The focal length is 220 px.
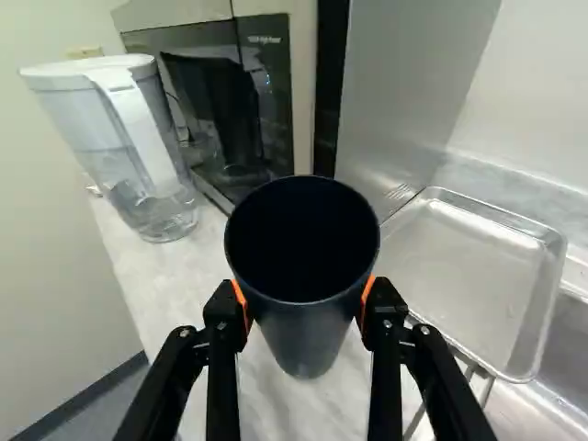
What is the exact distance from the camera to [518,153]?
1.300 ft

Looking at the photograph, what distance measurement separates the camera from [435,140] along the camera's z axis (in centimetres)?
36.5

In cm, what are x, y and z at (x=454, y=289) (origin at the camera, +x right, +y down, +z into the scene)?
(21.7, 8.7, 31.2)

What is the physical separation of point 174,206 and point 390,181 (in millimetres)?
339

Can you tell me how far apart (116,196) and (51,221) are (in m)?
0.434

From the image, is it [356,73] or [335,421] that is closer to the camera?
[356,73]

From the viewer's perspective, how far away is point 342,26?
0.437 ft

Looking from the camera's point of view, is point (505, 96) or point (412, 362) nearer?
point (412, 362)

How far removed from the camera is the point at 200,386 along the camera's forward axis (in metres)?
0.227

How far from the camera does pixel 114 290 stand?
723 millimetres

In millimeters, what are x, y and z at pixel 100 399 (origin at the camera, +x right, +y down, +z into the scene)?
(-809, 678, 837)

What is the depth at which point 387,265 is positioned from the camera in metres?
0.346

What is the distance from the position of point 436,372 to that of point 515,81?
0.505 m

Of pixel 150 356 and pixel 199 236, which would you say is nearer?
pixel 150 356

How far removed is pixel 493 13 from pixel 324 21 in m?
0.341

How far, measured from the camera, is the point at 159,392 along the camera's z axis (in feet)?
0.291

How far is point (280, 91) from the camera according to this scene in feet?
0.548
